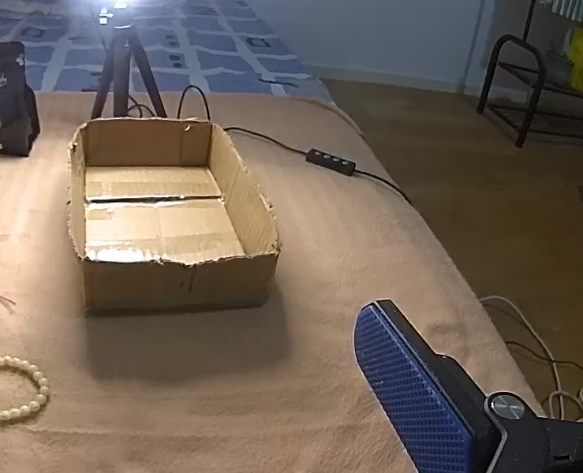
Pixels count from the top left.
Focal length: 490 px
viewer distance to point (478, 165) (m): 1.60
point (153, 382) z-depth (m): 0.34
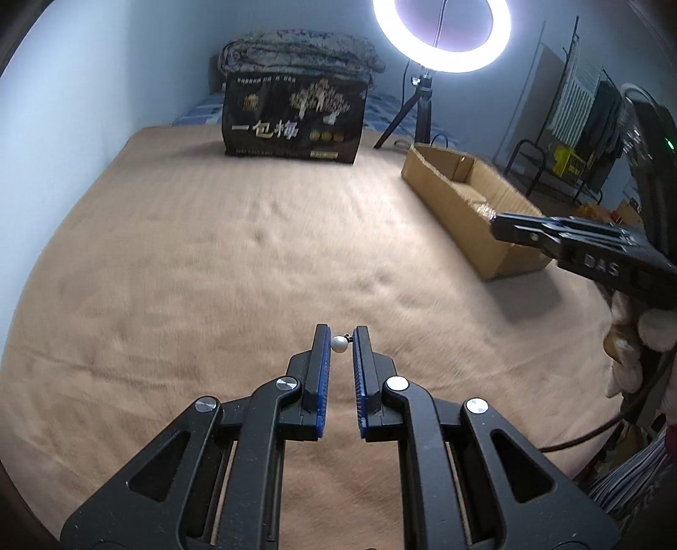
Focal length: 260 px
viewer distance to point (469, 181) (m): 0.46
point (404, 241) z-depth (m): 0.30
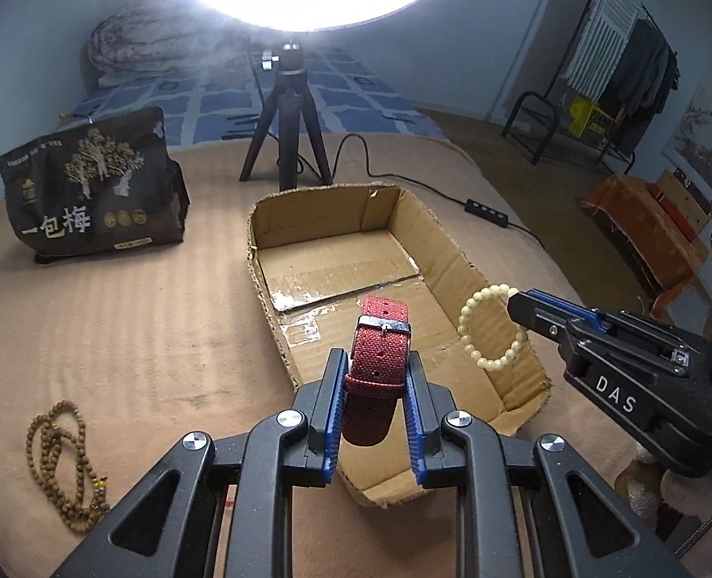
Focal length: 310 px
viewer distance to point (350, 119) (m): 0.57
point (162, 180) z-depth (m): 0.24
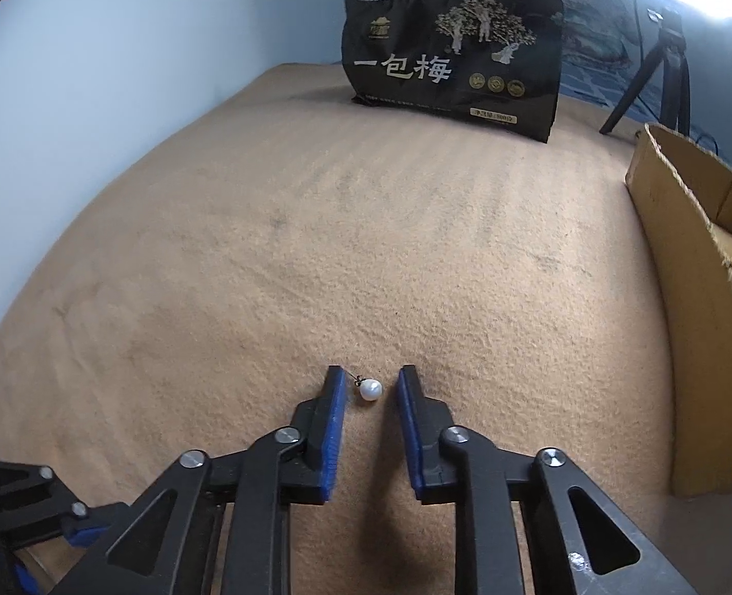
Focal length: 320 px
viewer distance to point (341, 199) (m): 0.20
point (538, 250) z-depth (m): 0.16
